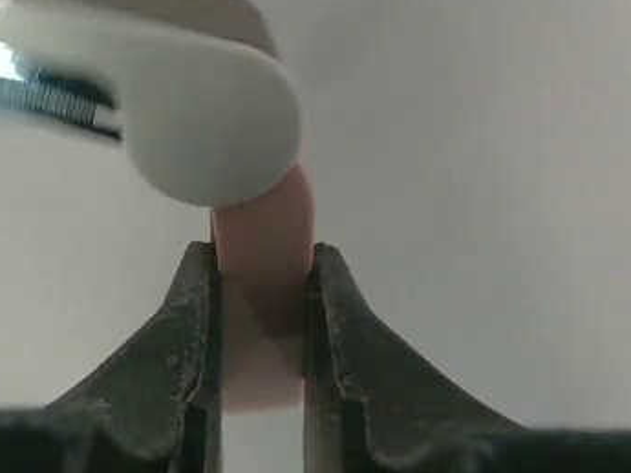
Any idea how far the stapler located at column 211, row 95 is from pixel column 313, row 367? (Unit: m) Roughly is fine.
~0.04 meters
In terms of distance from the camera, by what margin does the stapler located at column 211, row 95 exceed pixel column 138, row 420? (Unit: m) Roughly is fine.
~0.03 meters
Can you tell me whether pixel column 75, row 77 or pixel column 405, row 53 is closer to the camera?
Pixel column 75, row 77
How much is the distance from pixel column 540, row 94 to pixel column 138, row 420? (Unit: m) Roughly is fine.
~0.22 meters
